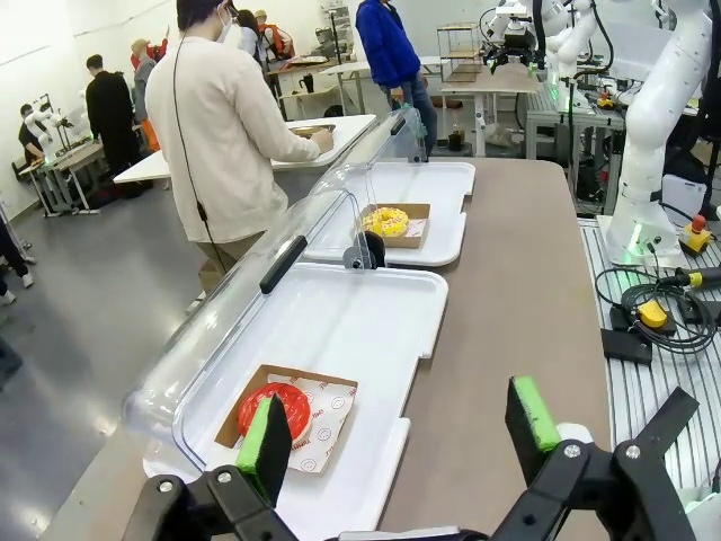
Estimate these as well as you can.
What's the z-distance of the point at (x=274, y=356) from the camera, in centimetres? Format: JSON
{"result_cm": 58.4}
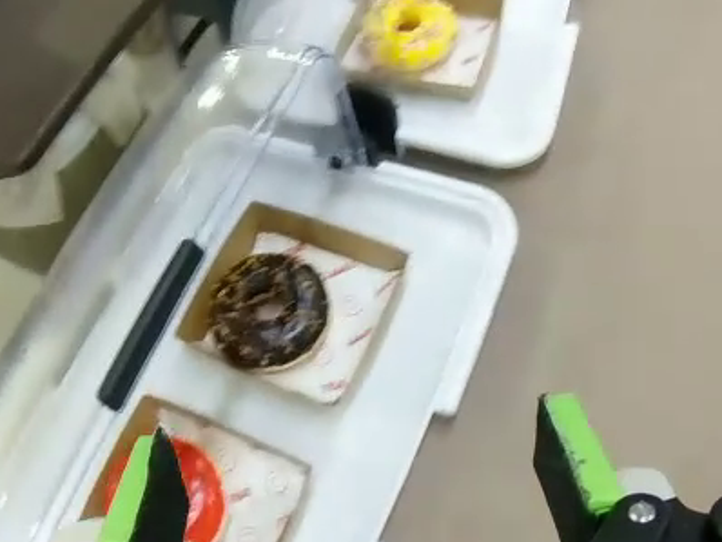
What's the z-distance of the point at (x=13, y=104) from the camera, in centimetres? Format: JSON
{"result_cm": 43.5}
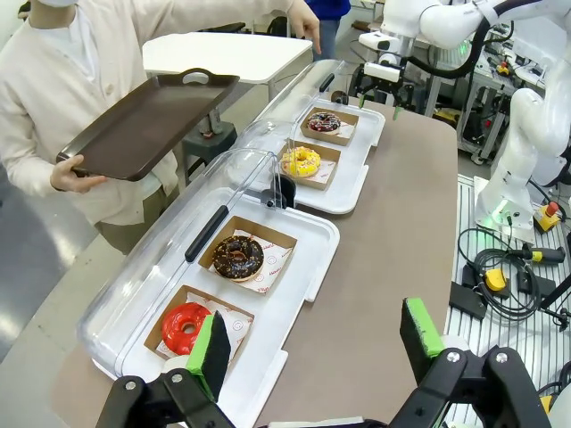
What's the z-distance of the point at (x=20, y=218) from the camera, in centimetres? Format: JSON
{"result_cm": 182.5}
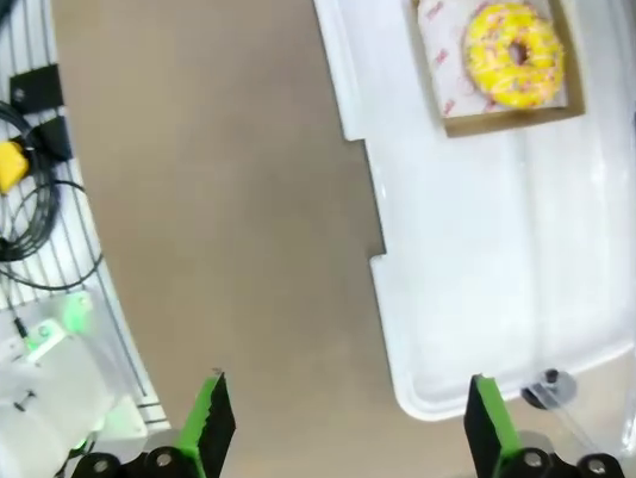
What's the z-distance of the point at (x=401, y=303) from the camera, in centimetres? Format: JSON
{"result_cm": 37.7}
